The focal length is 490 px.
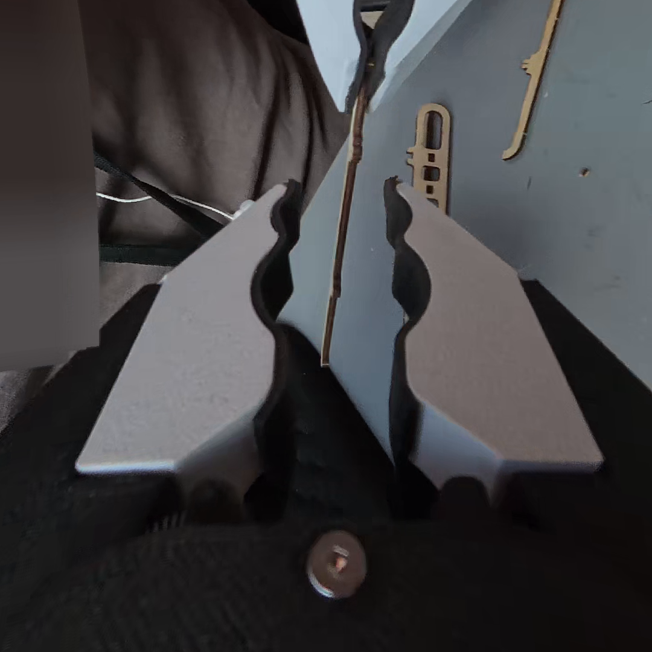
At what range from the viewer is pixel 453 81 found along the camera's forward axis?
22.8cm

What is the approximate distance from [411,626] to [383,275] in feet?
0.71

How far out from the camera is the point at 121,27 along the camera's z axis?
23.0 centimetres

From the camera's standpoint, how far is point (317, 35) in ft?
0.38

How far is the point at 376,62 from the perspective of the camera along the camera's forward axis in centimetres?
12.0

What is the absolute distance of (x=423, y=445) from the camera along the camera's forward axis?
2.98 inches

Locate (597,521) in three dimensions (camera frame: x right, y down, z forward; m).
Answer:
(0.032, 0.022, 0.062)

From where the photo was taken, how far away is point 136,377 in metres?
0.08

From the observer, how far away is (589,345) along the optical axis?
0.08 metres

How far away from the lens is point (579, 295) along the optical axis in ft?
0.61

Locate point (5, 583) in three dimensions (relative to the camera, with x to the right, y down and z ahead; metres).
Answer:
(-0.034, 0.026, 0.060)

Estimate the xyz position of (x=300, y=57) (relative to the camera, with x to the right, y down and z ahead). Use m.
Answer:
(-0.021, -0.219, 0.364)

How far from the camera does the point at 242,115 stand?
0.29m

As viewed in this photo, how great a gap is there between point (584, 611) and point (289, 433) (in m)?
0.23
